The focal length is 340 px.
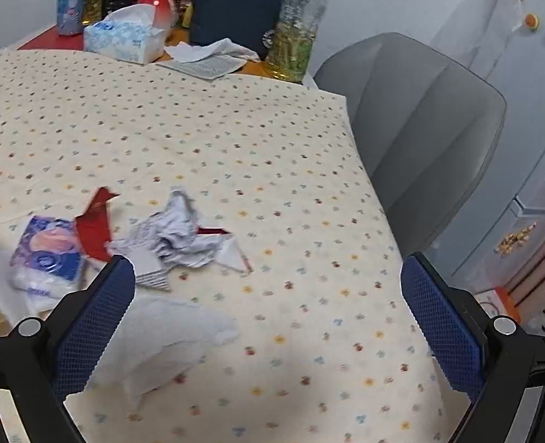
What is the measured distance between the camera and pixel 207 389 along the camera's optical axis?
20.8cm

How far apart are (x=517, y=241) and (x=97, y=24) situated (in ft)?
4.624

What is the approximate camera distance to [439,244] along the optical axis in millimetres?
1248

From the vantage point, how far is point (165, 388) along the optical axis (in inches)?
7.87

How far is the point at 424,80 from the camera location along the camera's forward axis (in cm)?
66.5

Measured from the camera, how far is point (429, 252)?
1.242 metres

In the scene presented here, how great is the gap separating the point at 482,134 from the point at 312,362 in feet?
1.759

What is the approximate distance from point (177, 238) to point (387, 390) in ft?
0.669

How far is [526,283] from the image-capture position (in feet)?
3.908

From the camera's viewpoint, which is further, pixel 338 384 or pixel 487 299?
pixel 487 299

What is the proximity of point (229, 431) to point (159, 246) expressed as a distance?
0.141 meters

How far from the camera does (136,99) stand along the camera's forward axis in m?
0.432

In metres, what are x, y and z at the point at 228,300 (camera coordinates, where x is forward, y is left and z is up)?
(0.265, 0.035, -0.064)

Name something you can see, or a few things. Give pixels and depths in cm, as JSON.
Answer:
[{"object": "crumpled white tissue", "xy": [163, 340], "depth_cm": 22.2}, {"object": "worktop", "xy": [212, 152], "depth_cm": 39.3}]

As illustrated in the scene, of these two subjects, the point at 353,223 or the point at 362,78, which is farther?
the point at 362,78

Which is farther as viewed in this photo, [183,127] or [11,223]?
[183,127]

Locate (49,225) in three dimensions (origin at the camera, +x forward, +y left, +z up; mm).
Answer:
(235, 184, -11)

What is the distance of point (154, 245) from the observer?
23.4 centimetres
